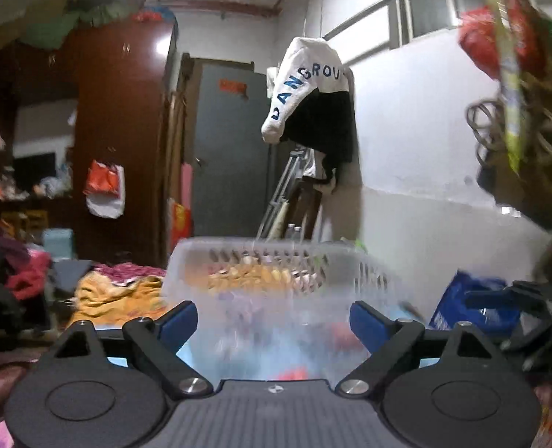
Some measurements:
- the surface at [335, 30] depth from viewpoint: 111.7 cm.
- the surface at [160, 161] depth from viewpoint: 213.7 cm.
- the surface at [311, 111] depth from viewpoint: 117.9 cm.
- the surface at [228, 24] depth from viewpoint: 231.6 cm.
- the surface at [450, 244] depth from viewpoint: 75.9 cm.
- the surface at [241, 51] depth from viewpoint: 243.7 cm.
